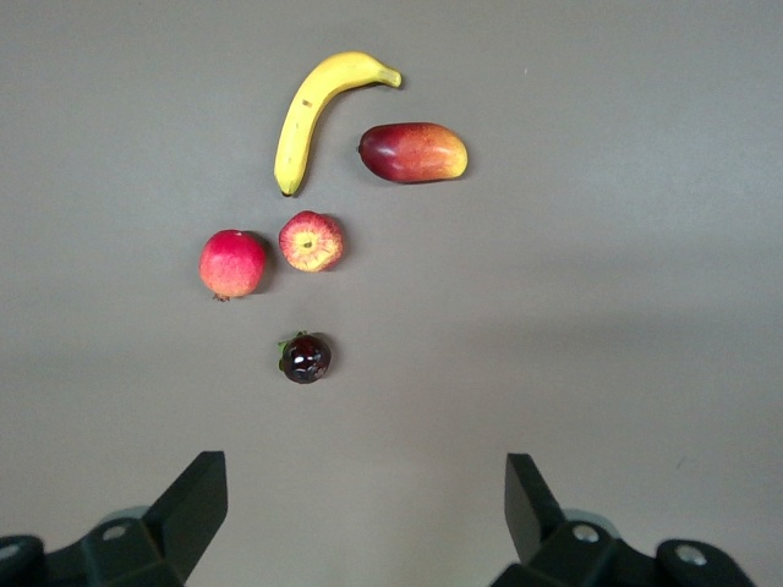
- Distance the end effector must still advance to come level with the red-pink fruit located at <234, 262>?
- 14.9 inches
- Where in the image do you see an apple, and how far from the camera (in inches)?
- <312, 240>, 20.8 inches
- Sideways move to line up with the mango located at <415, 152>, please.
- 1.2 inches right
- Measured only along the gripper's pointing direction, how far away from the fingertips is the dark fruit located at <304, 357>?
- 15.8 inches
